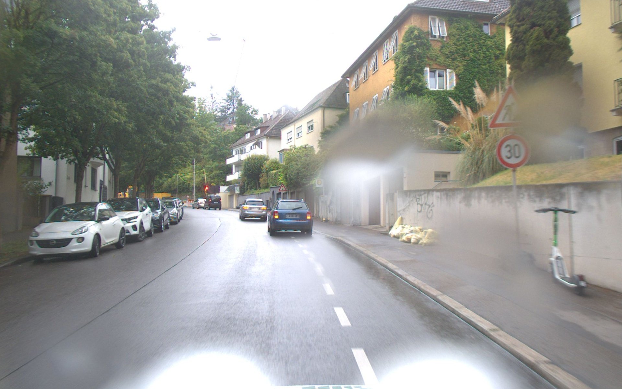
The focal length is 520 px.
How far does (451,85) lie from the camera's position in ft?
112

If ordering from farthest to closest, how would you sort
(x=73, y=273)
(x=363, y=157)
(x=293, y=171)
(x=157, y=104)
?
1. (x=293, y=171)
2. (x=363, y=157)
3. (x=157, y=104)
4. (x=73, y=273)

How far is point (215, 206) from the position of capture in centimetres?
6799

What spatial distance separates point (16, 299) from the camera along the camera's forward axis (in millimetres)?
8292

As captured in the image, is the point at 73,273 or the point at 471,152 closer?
the point at 73,273

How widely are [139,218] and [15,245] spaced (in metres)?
4.07

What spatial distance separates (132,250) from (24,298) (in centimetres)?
743

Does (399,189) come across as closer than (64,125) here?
Yes

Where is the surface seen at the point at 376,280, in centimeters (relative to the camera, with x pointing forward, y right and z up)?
(963, 112, -156)

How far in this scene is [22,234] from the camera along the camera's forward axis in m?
23.1

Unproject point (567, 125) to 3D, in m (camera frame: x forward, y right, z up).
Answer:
(18.44, 8.85, 2.21)

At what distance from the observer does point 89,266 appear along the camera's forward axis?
1222 cm

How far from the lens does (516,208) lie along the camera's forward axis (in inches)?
415

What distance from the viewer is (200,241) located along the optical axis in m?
17.8

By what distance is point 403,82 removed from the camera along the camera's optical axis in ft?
110

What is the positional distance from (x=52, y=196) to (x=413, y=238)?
22.7 m

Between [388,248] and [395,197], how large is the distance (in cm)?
688

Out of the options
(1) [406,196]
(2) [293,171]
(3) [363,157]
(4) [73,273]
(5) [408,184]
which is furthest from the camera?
(2) [293,171]

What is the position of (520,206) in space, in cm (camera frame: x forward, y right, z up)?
(1038, 406, -28)

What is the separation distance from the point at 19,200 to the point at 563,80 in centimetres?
2343

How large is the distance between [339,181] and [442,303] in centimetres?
2395

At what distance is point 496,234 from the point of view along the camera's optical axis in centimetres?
1152
